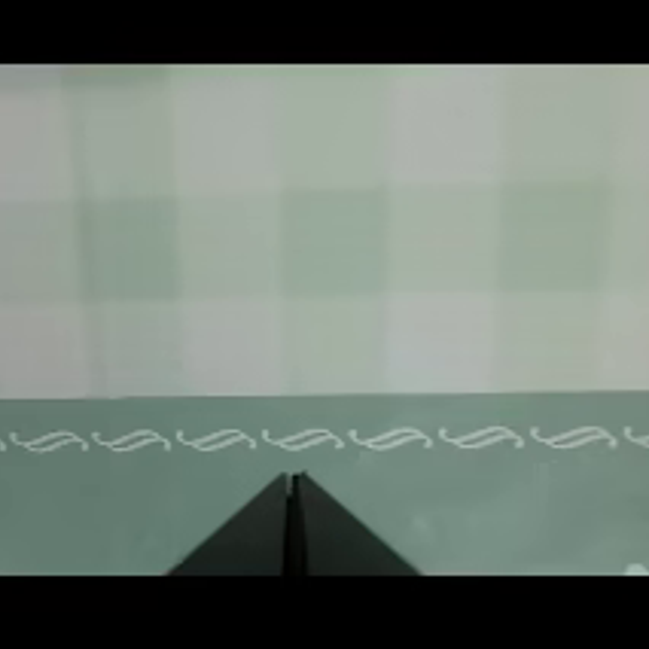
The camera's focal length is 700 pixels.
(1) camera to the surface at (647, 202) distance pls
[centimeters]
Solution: around 27.4 cm
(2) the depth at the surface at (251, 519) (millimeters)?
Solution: around 157 mm
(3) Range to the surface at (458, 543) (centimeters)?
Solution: around 30.7 cm
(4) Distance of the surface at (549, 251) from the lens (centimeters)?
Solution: around 27.9 cm
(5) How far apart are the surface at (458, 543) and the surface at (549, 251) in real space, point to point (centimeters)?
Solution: around 13.1 cm
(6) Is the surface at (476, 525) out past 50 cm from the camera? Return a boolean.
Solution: false
